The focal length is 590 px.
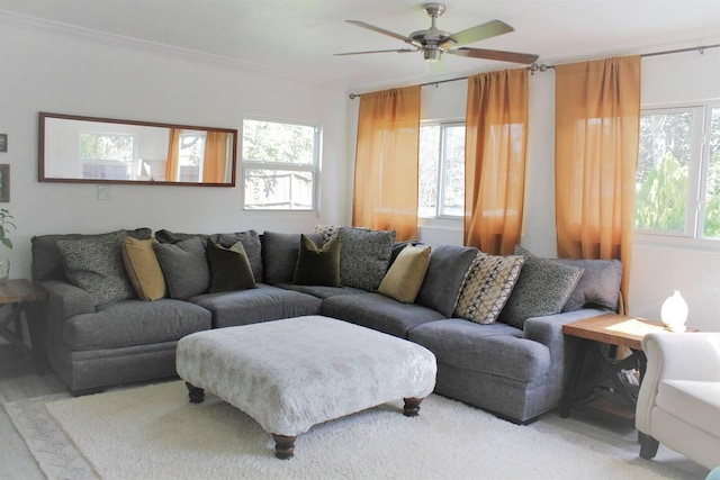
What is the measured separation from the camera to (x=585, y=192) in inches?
163

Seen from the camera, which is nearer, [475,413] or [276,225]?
[475,413]

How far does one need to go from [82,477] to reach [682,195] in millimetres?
3780

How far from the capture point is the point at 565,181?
427 centimetres

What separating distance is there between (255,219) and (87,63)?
1.89 metres

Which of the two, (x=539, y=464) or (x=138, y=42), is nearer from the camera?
(x=539, y=464)

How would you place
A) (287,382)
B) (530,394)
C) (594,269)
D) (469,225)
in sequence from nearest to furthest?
(287,382), (530,394), (594,269), (469,225)

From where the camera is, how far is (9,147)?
4.11 m

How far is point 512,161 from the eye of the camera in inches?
180

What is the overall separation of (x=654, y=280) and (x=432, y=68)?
202 cm

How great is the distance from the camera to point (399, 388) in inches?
122

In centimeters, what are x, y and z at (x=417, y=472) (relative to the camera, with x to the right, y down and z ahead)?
(26, 105, 265)

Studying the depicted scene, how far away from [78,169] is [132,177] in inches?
15.5

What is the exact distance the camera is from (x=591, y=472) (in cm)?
274

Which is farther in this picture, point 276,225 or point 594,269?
point 276,225

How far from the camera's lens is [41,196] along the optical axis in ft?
14.0

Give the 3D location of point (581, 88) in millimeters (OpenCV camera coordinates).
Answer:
(1566, -1076, 4184)

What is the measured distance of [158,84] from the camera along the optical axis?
186 inches

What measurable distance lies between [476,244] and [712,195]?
1.70 m

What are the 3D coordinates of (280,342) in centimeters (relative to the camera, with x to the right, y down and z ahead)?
(-43, 55, 317)

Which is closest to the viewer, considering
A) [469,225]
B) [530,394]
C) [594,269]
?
[530,394]

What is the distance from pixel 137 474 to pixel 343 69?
3.80 m

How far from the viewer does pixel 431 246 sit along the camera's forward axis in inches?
182
